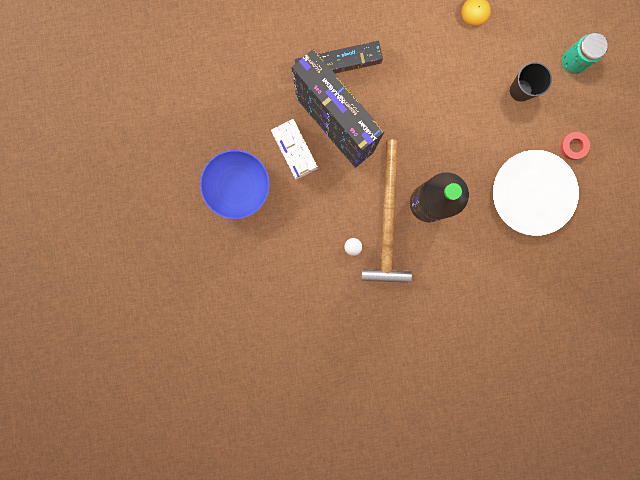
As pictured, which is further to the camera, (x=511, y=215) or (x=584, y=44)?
(x=511, y=215)

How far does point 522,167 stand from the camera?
65.81 inches

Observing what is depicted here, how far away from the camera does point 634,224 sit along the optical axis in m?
1.68

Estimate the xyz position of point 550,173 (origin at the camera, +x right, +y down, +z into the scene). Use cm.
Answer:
(52.2, -15.1, 167.3)

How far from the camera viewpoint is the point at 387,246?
165.1 cm

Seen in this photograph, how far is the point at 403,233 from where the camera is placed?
1.68 m

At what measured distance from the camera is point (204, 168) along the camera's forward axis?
1639mm

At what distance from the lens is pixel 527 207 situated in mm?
1674

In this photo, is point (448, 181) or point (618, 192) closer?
point (448, 181)

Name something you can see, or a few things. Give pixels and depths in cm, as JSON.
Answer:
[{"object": "jar", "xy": [585, 53], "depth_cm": 155.5}, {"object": "plate", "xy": [535, 192], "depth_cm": 167.4}]

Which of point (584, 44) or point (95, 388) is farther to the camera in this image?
point (95, 388)

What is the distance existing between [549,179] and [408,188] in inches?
12.59

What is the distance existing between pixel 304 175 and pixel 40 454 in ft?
2.85

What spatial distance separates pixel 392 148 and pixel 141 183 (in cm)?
57.4

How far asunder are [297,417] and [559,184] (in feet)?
2.60

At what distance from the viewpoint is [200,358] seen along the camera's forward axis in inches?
65.82

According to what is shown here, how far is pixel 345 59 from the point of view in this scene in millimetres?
1645

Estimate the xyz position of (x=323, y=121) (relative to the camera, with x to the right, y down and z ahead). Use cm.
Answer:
(0.7, -25.1, 156.4)
